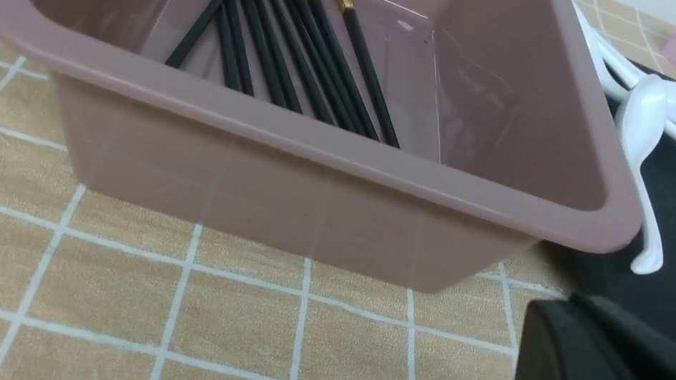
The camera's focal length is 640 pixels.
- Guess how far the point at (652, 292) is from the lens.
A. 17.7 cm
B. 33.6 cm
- B. 33.6 cm
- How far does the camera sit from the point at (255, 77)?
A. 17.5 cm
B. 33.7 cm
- B. 33.7 cm
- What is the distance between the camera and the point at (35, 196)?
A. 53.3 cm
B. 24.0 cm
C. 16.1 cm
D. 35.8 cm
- B. 24.0 cm
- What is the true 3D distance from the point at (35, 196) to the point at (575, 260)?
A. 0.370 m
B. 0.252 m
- B. 0.252 m
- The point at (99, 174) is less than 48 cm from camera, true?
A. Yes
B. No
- A. Yes
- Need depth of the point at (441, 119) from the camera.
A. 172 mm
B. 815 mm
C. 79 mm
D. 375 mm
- D. 375 mm
